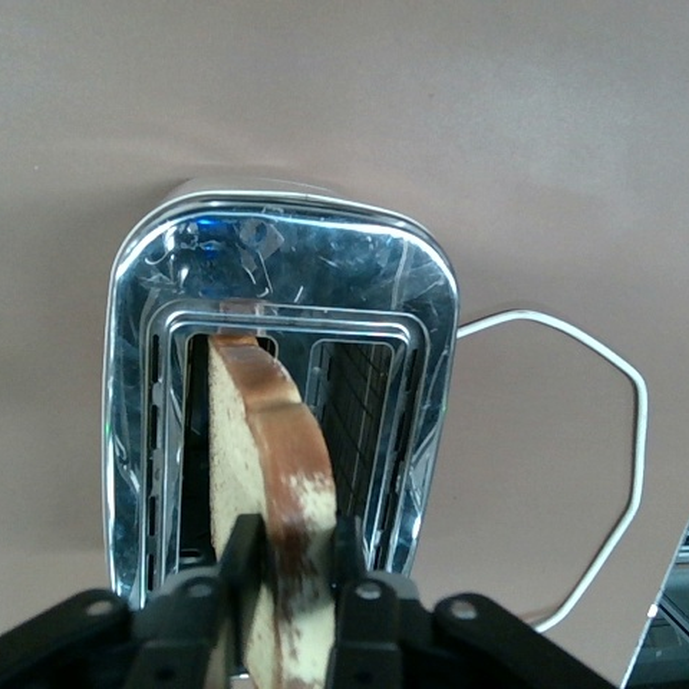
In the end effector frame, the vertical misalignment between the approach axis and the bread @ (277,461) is 2.8 centimetres up.
